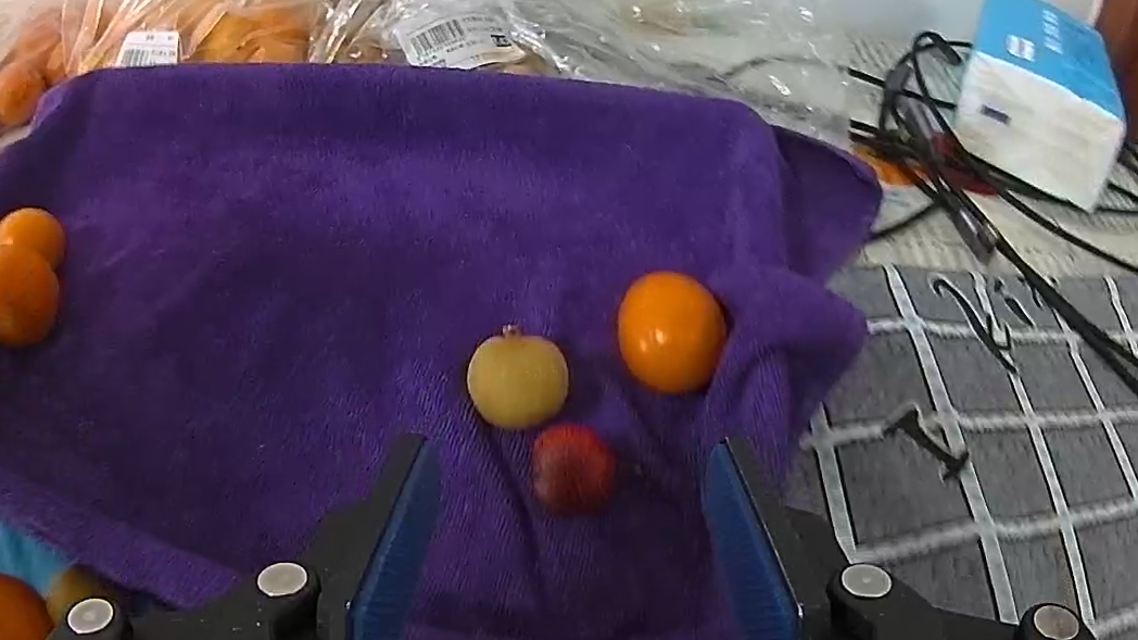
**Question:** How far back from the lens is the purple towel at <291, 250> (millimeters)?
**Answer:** Somewhere near 230 millimeters.

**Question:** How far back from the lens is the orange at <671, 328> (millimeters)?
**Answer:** Somewhere near 182 millimeters.

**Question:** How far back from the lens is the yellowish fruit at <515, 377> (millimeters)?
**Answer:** Somewhere near 175 millimeters.

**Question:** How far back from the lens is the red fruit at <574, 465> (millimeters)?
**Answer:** Somewhere near 162 millimeters.

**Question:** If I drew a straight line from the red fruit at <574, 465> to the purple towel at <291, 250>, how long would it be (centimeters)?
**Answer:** Around 13.6 centimeters.

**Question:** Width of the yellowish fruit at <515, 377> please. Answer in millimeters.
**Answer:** About 28 millimeters across.

